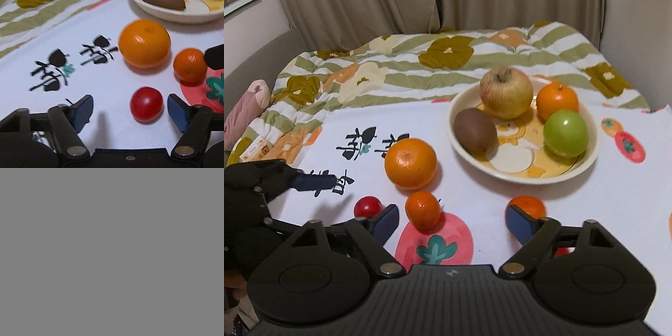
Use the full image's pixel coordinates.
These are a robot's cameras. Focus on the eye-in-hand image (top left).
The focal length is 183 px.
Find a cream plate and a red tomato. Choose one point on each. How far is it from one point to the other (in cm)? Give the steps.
Cream plate: at (214, 13), depth ≈ 21.3 cm
Red tomato: at (146, 103), depth ≈ 16.3 cm
Offset across the image ≈ 13.7 cm
Depth offset = 21.3 − 16.3 = 5.0 cm
Distance = √(offset across the image² + depth offset²) = √(13.7² + 5.0²) = 14.6 cm
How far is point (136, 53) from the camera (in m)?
0.188
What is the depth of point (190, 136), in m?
0.069
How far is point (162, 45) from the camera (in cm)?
19.3
